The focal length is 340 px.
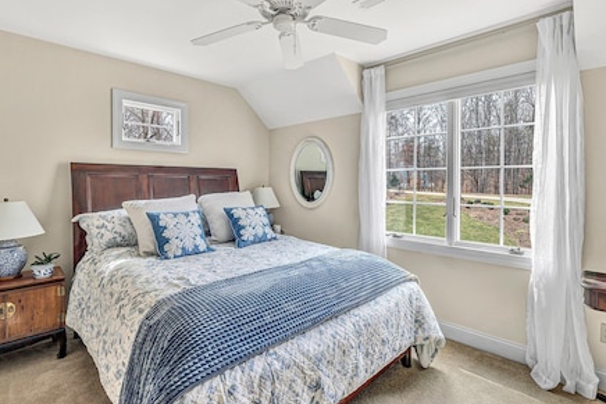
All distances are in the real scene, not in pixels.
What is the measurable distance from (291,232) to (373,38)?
2.77 meters

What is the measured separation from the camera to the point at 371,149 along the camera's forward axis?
3321 mm

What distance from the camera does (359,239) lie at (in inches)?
142

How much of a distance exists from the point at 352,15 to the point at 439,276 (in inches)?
90.6

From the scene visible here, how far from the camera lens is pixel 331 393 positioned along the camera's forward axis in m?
1.75

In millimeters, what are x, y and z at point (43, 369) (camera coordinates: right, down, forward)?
(-1881, 1214, 2559)

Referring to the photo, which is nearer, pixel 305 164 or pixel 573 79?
pixel 573 79

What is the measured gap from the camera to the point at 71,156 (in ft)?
10.2

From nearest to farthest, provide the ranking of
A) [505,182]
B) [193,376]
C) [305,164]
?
[193,376], [505,182], [305,164]

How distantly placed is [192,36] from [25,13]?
3.71 ft

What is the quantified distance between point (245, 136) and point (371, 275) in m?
2.81

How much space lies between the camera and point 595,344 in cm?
226

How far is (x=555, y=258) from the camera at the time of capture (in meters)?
2.29

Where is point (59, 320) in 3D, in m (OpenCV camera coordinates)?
(-1.86, 0.89, 2.67)

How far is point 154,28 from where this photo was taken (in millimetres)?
2621

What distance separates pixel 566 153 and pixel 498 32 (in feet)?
3.60

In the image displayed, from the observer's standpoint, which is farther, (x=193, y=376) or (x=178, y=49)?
(x=178, y=49)

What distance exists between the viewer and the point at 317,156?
4012mm

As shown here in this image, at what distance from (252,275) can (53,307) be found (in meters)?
1.71

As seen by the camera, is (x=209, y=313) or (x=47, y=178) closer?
(x=209, y=313)

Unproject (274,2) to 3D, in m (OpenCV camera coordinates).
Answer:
(-0.16, -1.13, 1.86)

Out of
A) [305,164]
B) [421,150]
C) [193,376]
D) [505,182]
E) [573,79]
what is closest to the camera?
[193,376]

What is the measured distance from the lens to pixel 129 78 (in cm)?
340
